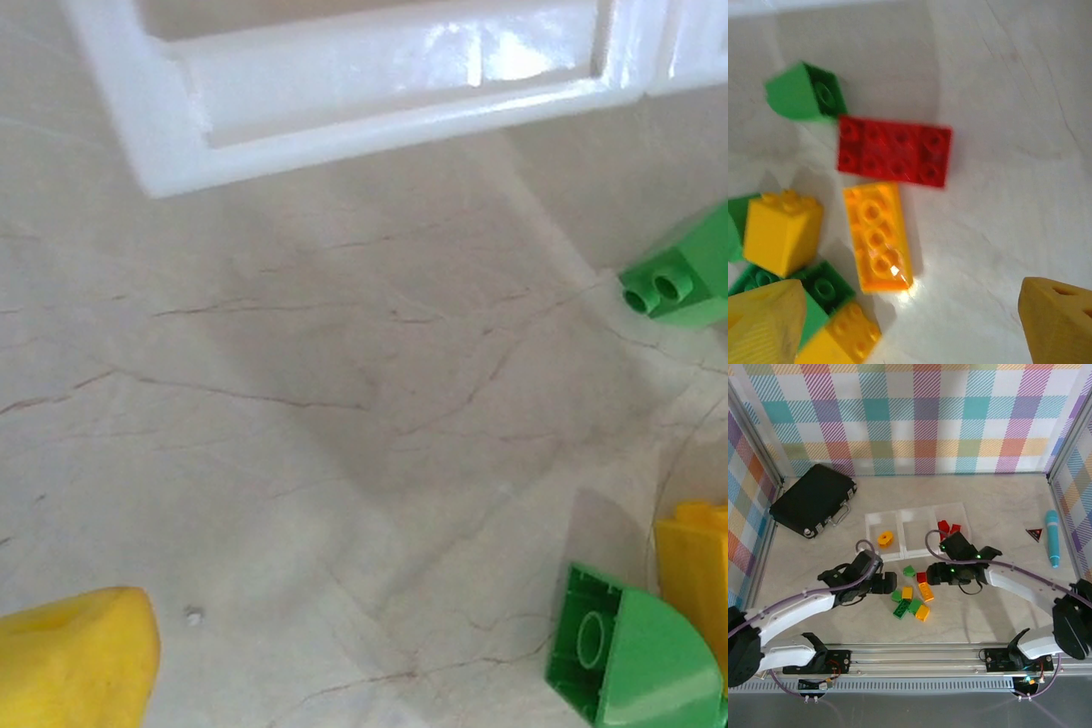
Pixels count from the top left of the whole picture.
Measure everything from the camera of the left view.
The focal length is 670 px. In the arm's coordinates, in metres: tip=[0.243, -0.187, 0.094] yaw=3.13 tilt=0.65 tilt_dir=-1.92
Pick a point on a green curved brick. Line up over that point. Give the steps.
Green curved brick: pixel (639, 650)
Where the gripper would land: (378, 558)
Offset right in the picture ≈ 0.053 m
Offset up in the picture ≈ -0.018 m
Picture right, in the arm's axes = (cos(yaw), sin(yaw)) = (cos(3.13), sin(3.13)) = (-1.000, 0.012)
Picture up, in the arm's axes = (-sin(yaw), cos(yaw)) = (-0.012, -1.000)
Move = offset right · picture right + offset up · picture up = 0.053 · (-1.000, 0.012) + (-0.018) · (-0.012, -1.000) = (-0.053, 0.019) m
Target = tip + move = (0.243, -0.187) + (-0.053, 0.019) = (0.190, -0.168) m
Distance to move = √((-0.053)² + 0.019²) = 0.056 m
Lined up before the move (within 0.02 m)? 0.056 ≥ 0.02, so no
